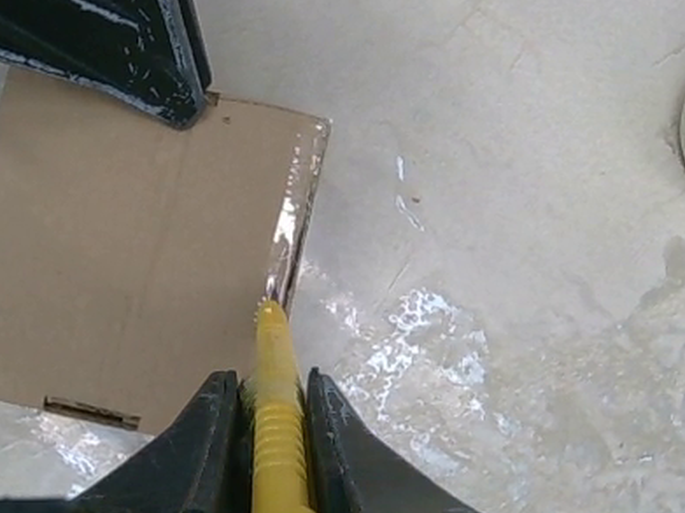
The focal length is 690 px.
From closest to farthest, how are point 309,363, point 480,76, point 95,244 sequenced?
1. point 95,244
2. point 309,363
3. point 480,76

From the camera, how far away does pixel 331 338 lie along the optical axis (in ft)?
0.922

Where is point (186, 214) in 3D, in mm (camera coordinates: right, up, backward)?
(-49, 13, -213)

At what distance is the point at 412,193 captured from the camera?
0.291m

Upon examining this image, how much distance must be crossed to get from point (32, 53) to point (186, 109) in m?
0.045

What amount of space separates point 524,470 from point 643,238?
111 millimetres

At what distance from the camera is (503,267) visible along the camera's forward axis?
0.971 feet

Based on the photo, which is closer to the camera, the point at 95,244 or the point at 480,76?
the point at 95,244

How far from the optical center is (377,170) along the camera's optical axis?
0.289 metres

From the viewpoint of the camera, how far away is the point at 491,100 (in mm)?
299

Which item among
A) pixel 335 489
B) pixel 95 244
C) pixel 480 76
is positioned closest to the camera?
pixel 335 489

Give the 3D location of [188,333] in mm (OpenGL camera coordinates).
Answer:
(-48, -24, -210)

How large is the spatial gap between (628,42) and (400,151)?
0.364 ft

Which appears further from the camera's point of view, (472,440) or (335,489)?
(472,440)

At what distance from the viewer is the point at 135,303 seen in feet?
0.683

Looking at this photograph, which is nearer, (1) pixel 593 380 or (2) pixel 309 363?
(2) pixel 309 363

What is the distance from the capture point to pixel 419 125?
29.3 cm

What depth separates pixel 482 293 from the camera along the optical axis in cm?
29.4

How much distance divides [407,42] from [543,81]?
0.061 m

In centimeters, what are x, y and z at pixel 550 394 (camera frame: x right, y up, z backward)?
(8.8, -5.9, -29.6)

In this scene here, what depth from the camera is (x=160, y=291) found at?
0.210m

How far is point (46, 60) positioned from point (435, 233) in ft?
0.549

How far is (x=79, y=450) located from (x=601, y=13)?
28.4cm
